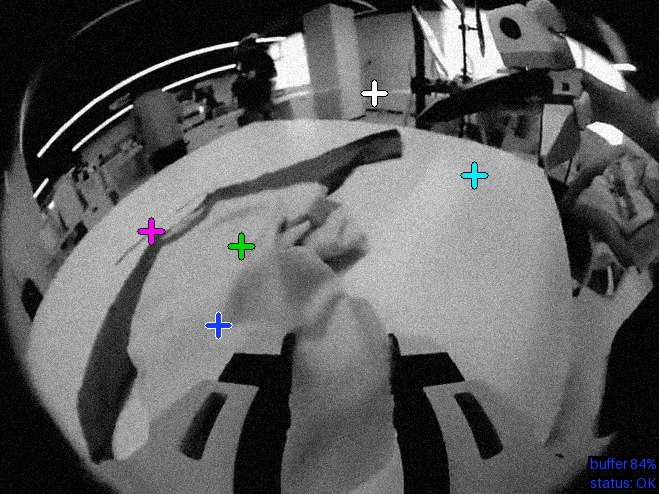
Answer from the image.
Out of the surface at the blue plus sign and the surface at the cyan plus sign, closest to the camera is the surface at the blue plus sign.
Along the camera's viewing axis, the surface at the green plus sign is 8.6 in out.
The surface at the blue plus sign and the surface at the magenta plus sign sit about 11.8 in from each other.
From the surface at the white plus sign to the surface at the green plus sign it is 203.7 in.
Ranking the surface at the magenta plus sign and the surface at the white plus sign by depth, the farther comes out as the surface at the white plus sign.
